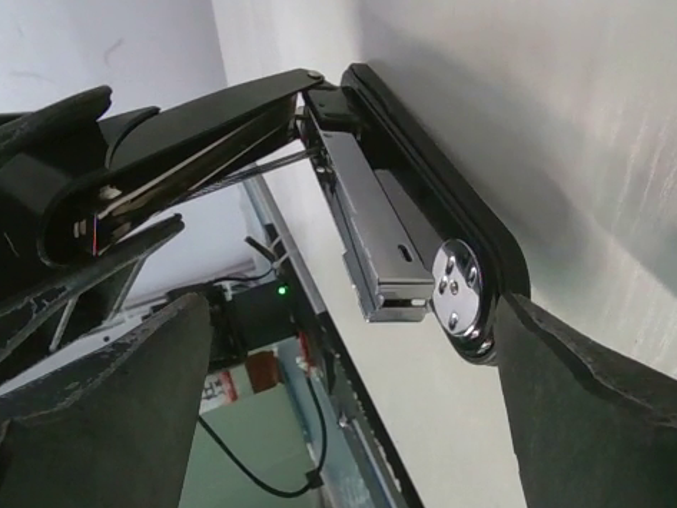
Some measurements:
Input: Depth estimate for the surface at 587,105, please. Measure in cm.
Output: 14
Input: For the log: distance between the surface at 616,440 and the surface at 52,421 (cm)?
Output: 7
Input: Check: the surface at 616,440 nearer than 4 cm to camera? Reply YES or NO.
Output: NO
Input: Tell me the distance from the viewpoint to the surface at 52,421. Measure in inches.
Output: 3
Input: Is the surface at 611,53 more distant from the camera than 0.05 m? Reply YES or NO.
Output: YES
